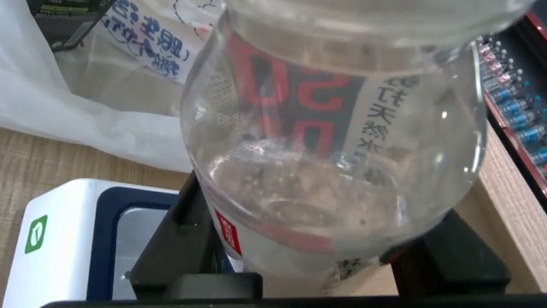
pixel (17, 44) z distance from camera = 0.134 metres
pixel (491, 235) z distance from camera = 0.230 metres
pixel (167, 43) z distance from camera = 0.317 metres
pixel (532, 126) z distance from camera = 1.516 metres
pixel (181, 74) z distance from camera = 0.329 metres
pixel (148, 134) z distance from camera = 0.217 metres
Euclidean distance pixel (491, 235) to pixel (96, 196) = 0.295 metres
